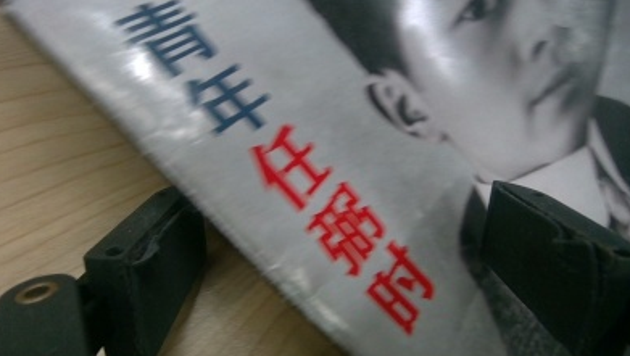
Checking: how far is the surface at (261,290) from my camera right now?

10.1 centimeters from the camera.

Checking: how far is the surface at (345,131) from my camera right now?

8.2 centimeters from the camera.

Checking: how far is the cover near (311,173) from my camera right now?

7.2 centimeters from the camera.

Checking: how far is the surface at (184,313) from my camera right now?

9.2 centimeters from the camera.

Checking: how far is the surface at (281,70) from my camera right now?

7.8 centimeters from the camera.

